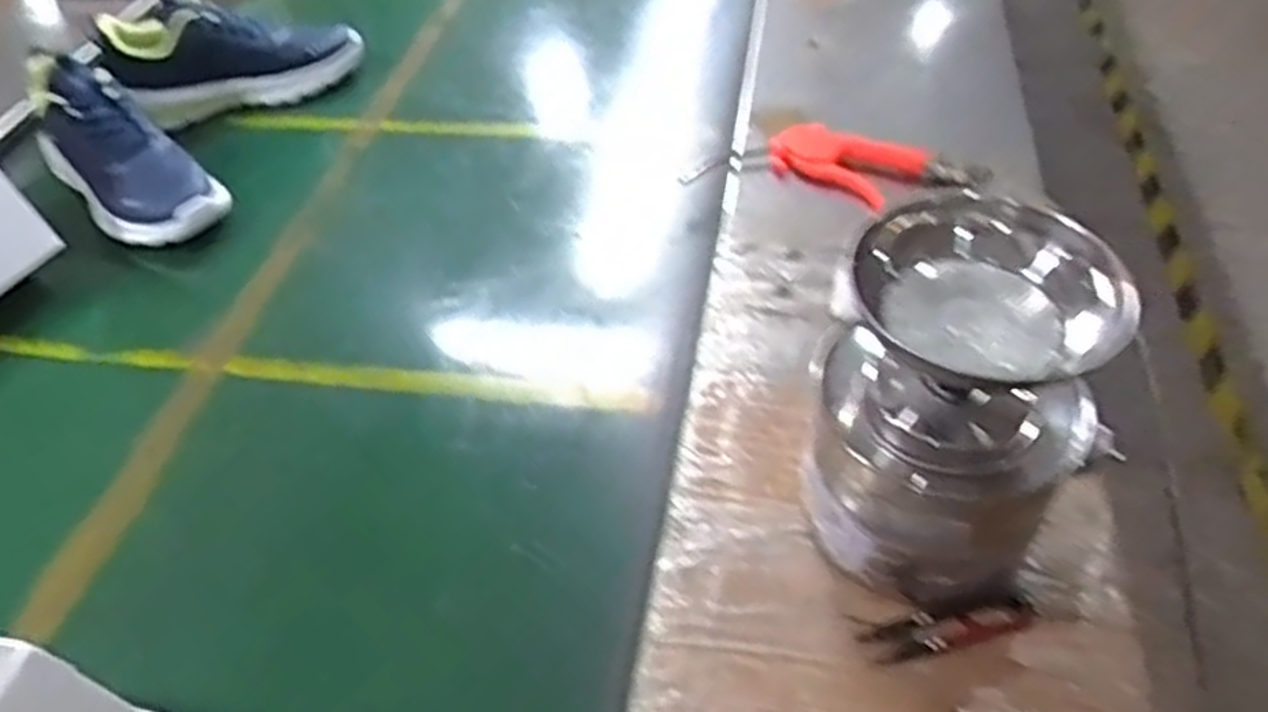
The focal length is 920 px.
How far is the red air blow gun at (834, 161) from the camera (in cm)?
83.3
